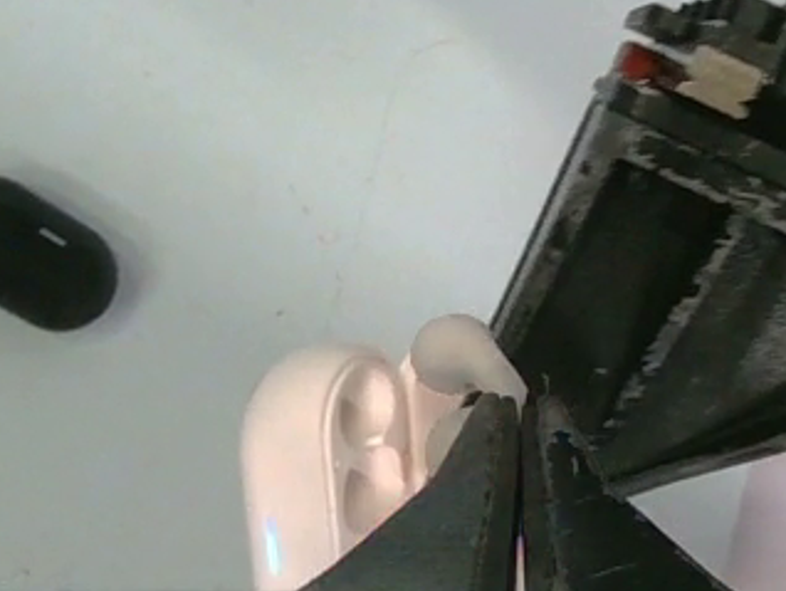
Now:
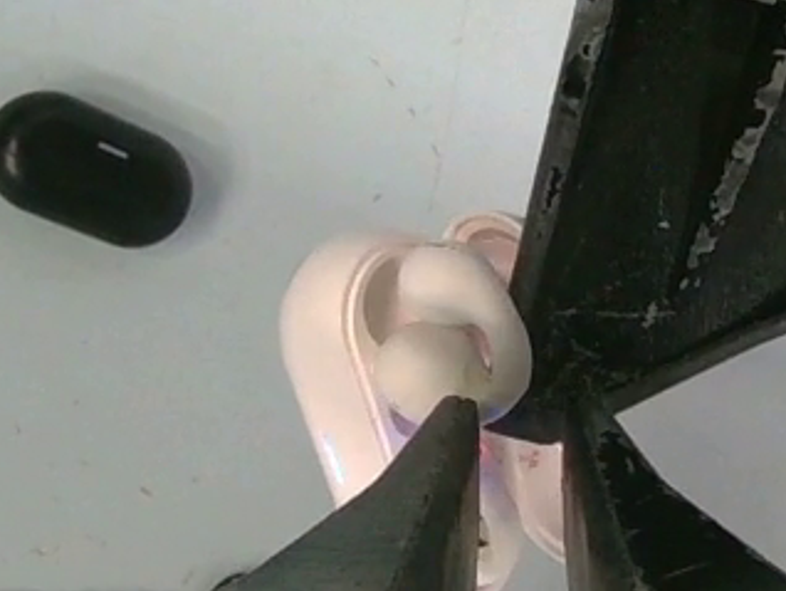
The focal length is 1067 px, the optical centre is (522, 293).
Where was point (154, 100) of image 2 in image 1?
[91, 197]
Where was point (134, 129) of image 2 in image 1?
[72, 221]
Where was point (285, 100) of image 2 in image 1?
[209, 212]
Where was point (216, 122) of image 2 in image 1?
[144, 224]
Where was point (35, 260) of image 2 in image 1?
out of view
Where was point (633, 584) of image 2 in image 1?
on the gripper
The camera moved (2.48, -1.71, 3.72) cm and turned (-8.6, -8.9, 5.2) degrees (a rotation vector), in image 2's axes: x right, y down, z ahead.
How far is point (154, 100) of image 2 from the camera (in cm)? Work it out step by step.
Match in image 1: (91, 197)
Lens distortion: small
Corrected for the turn = (91, 197) rotated by (8.6, 8.9, -5.2) degrees = (253, 72)
Parallax in x = 253 - 154 = 99 px
Pixels from centre = 253 - 522 = -269 px
Depth = (focal length * move right - pixels from centre * move ahead) / parallax = (1067 * 2.48 - (-269) * 3.72) / 99 = (2646.16 - (-1000.68)) / 99 = 3646.84 / 99 = 36.8 cm
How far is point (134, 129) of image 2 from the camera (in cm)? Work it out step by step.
Match in image 1: (72, 221)
Lens distortion: small
Corrected for the turn = (72, 221) rotated by (8.6, 8.9, -5.2) degrees = (239, 98)
Parallax in x = 239 - 134 = 105 px
Pixels from centre = 239 - 522 = -283 px
Depth = (focal length * move right - pixels from centre * move ahead) / parallax = (1067 * 2.48 - (-283) * 3.72) / 105 = (2646.16 - (-1052.76)) / 105 = 3698.92 / 105 = 35.2 cm
